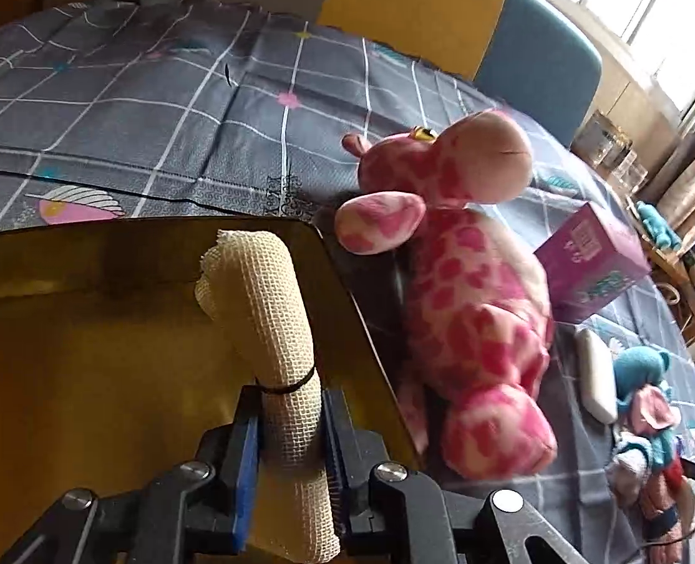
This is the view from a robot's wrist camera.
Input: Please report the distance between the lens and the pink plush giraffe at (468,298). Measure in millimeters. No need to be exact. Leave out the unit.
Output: 197
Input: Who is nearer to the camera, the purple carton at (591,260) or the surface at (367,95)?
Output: purple carton at (591,260)
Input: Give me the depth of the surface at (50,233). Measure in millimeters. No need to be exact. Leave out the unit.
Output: 149
